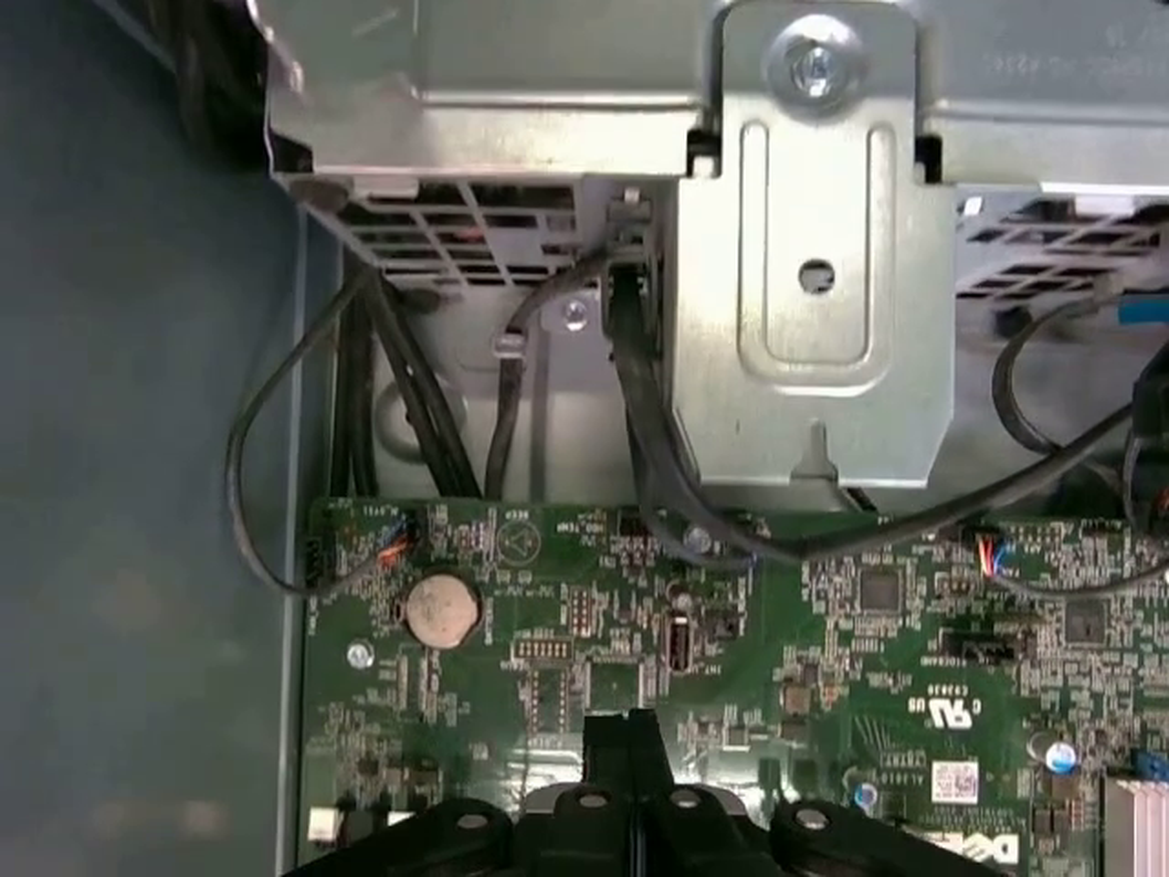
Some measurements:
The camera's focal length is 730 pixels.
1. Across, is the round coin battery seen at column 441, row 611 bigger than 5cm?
no
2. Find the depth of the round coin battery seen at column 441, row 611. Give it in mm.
around 200mm
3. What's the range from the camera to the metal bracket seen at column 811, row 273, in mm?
around 127mm
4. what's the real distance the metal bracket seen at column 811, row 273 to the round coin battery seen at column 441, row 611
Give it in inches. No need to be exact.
around 5in
